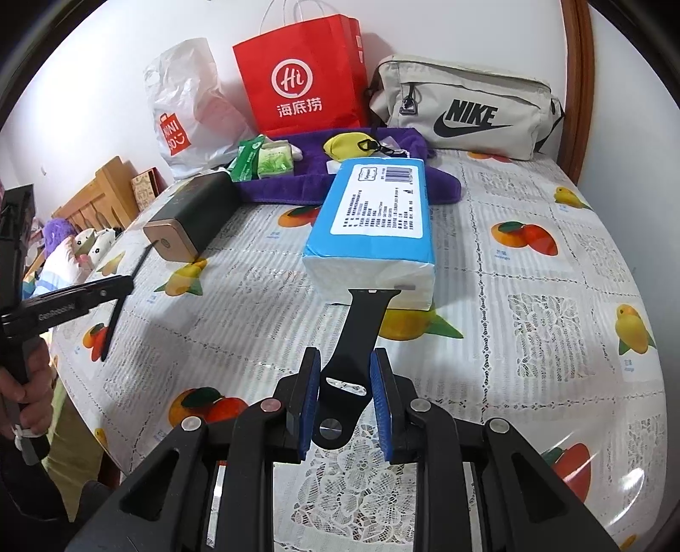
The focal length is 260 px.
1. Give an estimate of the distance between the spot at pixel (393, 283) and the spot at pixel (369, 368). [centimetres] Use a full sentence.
In the real scene, the spot at pixel (393, 283) and the spot at pixel (369, 368) are separated by 7.5 centimeters, point to point.
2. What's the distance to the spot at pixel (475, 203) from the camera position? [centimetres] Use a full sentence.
The spot at pixel (475, 203) has a depth from the camera of 28.0 centimeters.
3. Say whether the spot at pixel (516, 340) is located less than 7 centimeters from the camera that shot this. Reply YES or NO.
NO
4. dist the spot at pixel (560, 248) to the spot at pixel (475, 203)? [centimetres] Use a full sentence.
Measured in 3D, the distance from the spot at pixel (560, 248) to the spot at pixel (475, 203) is 11.9 centimeters.
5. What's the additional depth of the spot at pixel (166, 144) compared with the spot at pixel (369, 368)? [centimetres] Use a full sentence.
Subtracting the depth of the spot at pixel (369, 368) from that of the spot at pixel (166, 144) gives 31.9 centimeters.
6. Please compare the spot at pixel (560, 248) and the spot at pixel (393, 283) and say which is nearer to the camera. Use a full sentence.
Between the spot at pixel (560, 248) and the spot at pixel (393, 283), the one more in the foreground is the spot at pixel (393, 283).
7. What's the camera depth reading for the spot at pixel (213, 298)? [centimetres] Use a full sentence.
As far as I can tell, the spot at pixel (213, 298) is 23.9 centimeters from the camera.
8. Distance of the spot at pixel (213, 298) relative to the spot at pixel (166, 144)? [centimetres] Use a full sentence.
Taking depth into account, the spot at pixel (166, 144) and the spot at pixel (213, 298) are 49.3 centimeters apart.
